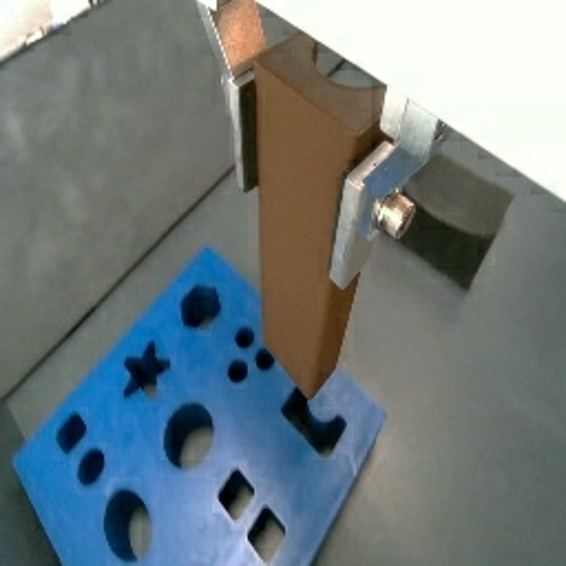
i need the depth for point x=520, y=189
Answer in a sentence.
Relative to the camera, point x=520, y=189 sits at a depth of 0.467 m.
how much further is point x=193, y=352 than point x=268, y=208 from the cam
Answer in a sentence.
Subtracting the depth of point x=268, y=208 from that of point x=193, y=352 gives 0.165 m.
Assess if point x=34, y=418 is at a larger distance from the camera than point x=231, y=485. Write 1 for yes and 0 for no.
1
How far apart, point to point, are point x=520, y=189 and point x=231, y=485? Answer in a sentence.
Between point x=520, y=189 and point x=231, y=485, the distance is 0.469 m.
